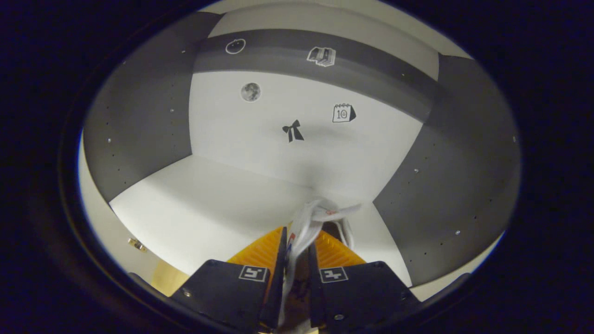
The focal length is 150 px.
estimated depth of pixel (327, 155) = 29.6 centimeters
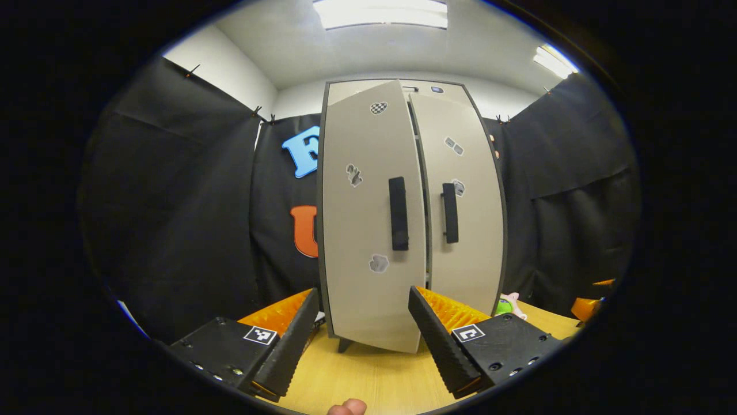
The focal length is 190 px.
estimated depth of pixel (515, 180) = 65.4 centimeters
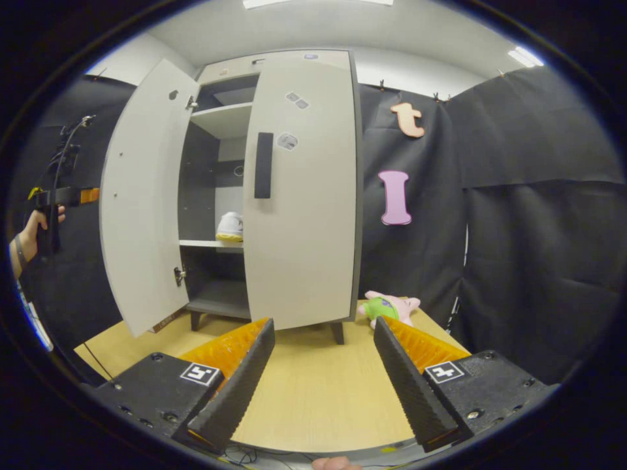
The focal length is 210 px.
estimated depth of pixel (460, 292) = 99.8 centimeters
